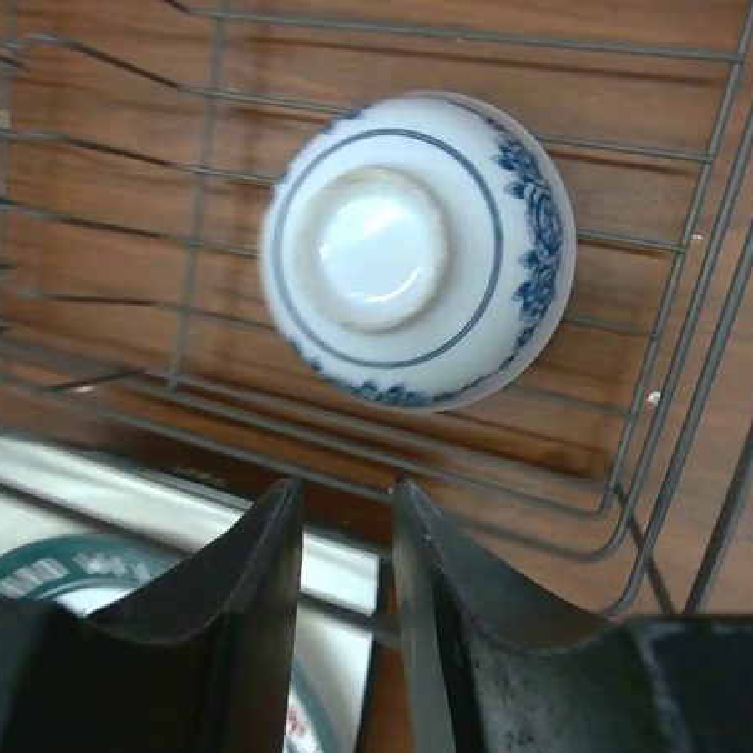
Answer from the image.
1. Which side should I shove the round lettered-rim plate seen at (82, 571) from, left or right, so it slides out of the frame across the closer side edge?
Right.
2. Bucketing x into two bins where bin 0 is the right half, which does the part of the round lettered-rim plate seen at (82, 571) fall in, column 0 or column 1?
Column 1.
